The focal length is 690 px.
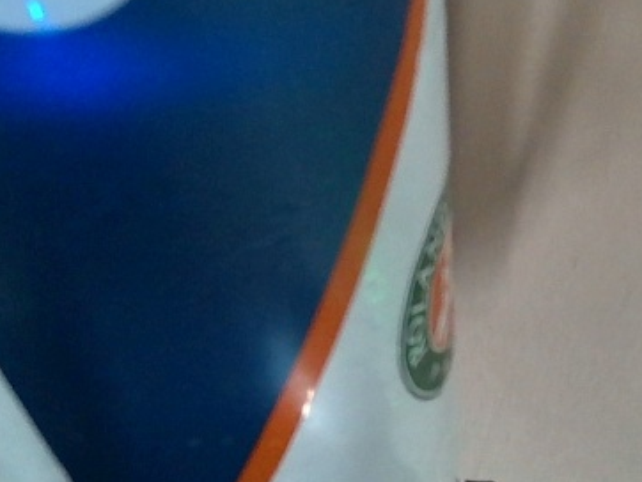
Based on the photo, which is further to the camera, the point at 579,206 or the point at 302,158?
the point at 579,206

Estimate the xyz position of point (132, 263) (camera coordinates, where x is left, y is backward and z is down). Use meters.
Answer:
(0.020, -0.075, 0.002)

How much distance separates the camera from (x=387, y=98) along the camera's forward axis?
7.7 cm

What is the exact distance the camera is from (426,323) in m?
0.095

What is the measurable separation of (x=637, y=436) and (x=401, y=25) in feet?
0.700

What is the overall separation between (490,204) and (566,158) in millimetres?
24

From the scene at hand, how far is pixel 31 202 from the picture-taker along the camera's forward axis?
2.78 inches

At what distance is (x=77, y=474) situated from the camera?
0.088 m

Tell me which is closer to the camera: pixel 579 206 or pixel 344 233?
pixel 344 233

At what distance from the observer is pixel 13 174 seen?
0.227 ft

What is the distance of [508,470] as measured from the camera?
25.6cm

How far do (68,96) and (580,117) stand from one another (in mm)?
145

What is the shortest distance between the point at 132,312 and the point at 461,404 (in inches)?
7.25

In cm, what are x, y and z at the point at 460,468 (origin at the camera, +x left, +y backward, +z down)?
(-5.4, -25.9, 8.8)

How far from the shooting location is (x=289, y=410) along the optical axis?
0.290 ft

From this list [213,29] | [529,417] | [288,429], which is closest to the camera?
[213,29]

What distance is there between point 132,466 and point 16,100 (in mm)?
48

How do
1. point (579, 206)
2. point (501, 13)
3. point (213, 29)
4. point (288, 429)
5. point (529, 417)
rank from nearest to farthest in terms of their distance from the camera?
1. point (213, 29)
2. point (288, 429)
3. point (501, 13)
4. point (579, 206)
5. point (529, 417)

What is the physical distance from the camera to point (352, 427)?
0.094 meters

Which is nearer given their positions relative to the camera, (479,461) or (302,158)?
(302,158)

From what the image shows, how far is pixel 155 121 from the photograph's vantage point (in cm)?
6.9

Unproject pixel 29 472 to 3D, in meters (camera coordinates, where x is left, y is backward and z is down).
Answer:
(0.037, -0.088, 0.030)

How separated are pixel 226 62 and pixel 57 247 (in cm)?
2.6
